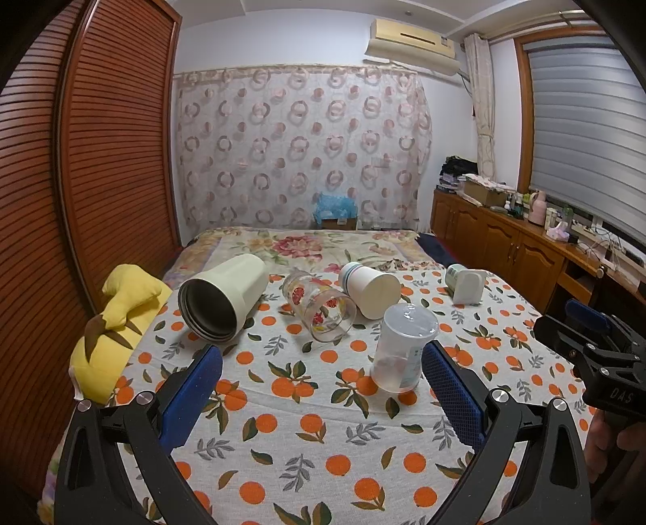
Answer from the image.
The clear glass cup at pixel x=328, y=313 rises 6.0 cm from the work surface.
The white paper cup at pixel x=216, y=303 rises 8.8 cm from the work surface.
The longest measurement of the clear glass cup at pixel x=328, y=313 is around 11.4 cm.
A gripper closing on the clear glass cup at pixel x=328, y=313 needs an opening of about 5.6 cm.
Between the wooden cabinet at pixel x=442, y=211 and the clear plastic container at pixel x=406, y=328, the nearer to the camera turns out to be the clear plastic container.
